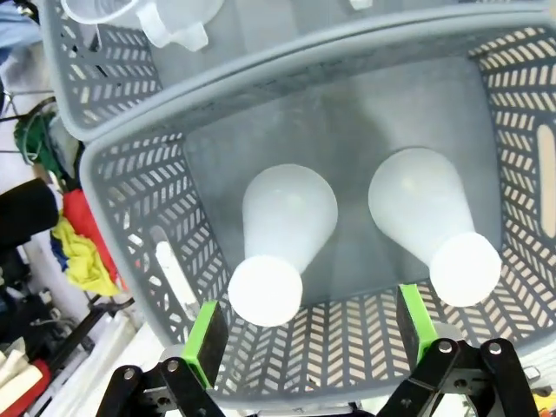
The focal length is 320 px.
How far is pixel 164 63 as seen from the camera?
10.10 inches

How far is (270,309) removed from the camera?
0.159m

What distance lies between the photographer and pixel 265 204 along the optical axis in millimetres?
223

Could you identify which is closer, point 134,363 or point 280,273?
point 280,273

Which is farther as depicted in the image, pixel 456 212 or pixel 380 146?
pixel 380 146

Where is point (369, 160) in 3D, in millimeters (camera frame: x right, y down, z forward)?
(77, -46, 261)

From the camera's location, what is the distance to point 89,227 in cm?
117.6

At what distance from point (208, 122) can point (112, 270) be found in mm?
1182

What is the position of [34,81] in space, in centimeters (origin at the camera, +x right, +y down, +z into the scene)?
(-132.6, -71.2, 121.8)

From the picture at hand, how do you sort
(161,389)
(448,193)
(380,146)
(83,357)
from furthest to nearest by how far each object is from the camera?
(83,357), (380,146), (448,193), (161,389)

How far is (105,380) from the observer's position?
46.61 inches

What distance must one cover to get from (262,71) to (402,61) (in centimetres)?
14.0

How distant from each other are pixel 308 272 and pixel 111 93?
24.0cm

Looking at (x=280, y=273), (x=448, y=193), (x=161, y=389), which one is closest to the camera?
(x=161, y=389)

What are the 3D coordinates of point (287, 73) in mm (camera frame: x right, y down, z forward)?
(4, -66, 140)

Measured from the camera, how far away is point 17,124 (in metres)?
1.106

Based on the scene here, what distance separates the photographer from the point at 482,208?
0.259 metres

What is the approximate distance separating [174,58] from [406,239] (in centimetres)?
24.8

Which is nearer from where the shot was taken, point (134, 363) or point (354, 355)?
point (354, 355)

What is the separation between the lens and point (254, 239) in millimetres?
195

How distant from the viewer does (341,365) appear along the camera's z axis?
0.754 ft

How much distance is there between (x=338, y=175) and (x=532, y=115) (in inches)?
6.70

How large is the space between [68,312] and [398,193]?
2.299m
